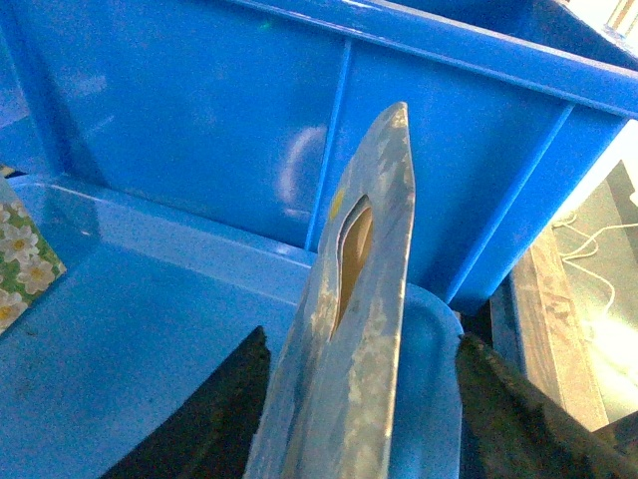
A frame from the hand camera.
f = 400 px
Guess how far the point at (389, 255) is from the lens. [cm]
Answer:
Close to 7.5 cm.
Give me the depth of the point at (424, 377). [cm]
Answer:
About 22.0 cm from the camera.
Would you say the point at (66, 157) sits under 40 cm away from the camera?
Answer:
yes
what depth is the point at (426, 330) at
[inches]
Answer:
About 9.3 in from the camera.
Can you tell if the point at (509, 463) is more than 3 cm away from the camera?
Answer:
yes
